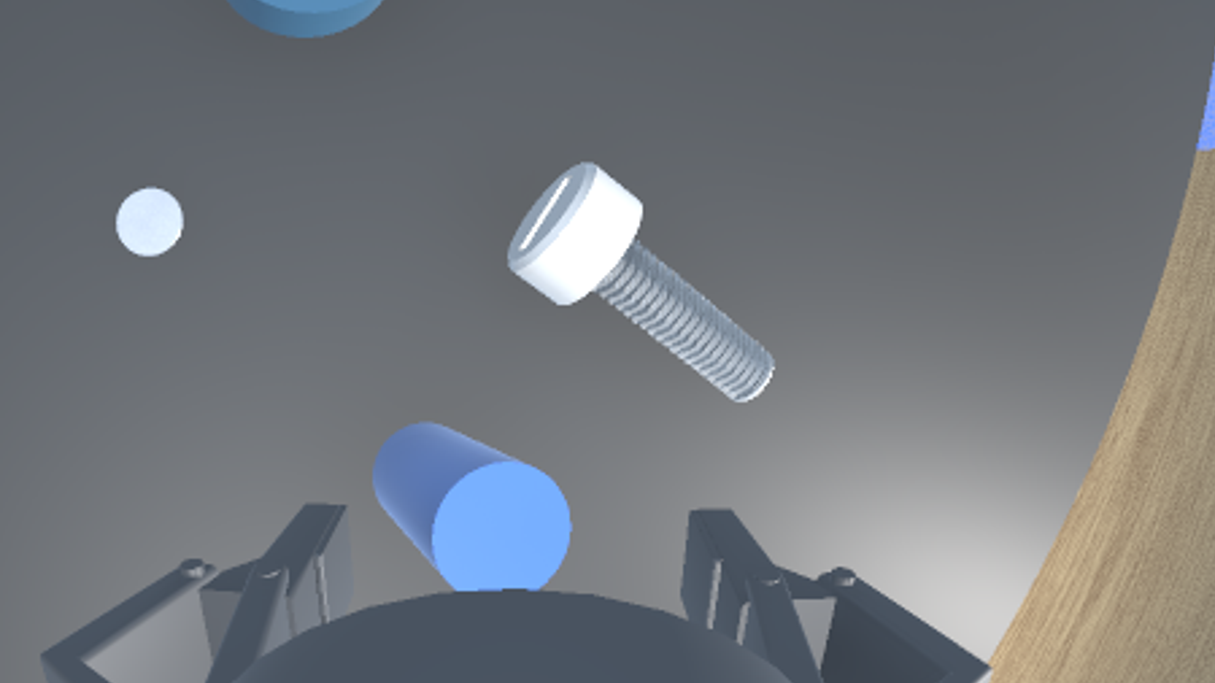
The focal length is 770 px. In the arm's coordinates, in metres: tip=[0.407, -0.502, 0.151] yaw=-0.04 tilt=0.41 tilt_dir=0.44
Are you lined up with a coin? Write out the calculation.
Coin: pixel (149, 222)
Going straight down, the gripper lands at: (444, 496)
Offset right in the image ≈ -0.085 m
Offset up in the image ≈ 0.080 m
Image right, in the arm's axes = (cos(yaw), sin(yaw)) = (cos(-0.04), sin(-0.04)) = (0.999, -0.040)
Image up, in the arm's axes = (-sin(yaw), cos(yaw)) = (0.040, 0.999)
Move = offset right × image right + offset up × image up = -0.085 × (0.999, -0.040) + 0.080 × (0.040, 0.999) = (-0.082, 0.083) m
Target = tip + move = (0.407, -0.502) + (-0.082, 0.083) = (0.325, -0.419) m
Distance to move = √((-0.082)² + 0.083²) = 0.117 m
Lined up (within 0.02 m)? 0.117 ≥ 0.02, so no
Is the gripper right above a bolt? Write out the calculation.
Bolt: pixel (638, 279)
Going straight down, the gripper lands at: (444, 496)
Offset right in the image ≈ 0.048 m
Offset up in the image ≈ 0.065 m
Image right, in the arm's axes = (cos(yaw), sin(yaw)) = (cos(-0.04), sin(-0.04)) = (0.999, -0.040)
Image up, in the arm's axes = (-sin(yaw), cos(yaw)) = (0.040, 0.999)
Move = offset right × image right + offset up × image up = 0.048 × (0.999, -0.040) + 0.065 × (0.040, 0.999) = (0.051, 0.063) m
Target = tip + move = (0.407, -0.502) + (0.051, 0.063) = (0.458, -0.439) m
Distance to move = √(0.051² + 0.063²) = 0.081 m
Lined up (within 0.02 m)? 0.081 ≥ 0.02, so no
